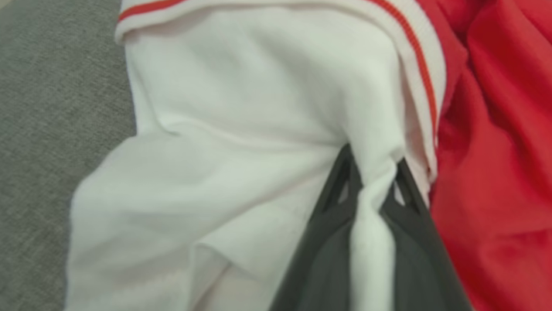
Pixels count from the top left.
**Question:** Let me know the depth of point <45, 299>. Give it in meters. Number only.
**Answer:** 0.126

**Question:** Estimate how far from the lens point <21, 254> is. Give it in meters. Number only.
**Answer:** 0.132

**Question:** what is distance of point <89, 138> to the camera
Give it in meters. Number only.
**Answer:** 0.149

